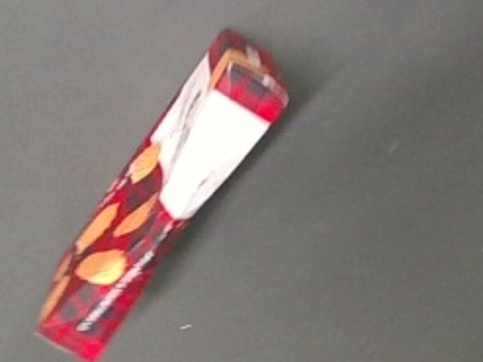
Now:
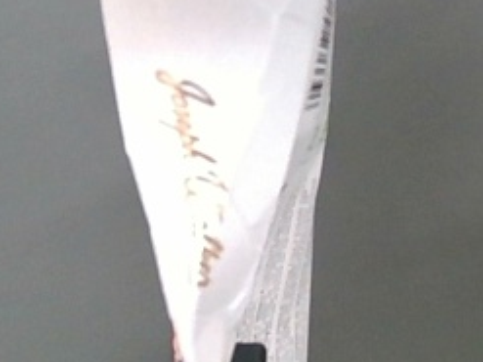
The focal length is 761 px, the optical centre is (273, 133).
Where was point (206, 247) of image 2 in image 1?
moved
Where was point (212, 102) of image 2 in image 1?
out of view
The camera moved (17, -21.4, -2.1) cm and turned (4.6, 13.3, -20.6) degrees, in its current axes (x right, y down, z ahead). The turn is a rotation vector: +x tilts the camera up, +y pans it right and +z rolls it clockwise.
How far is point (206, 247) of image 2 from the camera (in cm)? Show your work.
Match in image 1: it moved, so can't triangulate
Estimated depth ≈ 13.0 cm
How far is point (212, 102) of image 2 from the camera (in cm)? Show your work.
Match in image 1: out of view, so can't triangulate
Estimated depth ≈ 13.0 cm
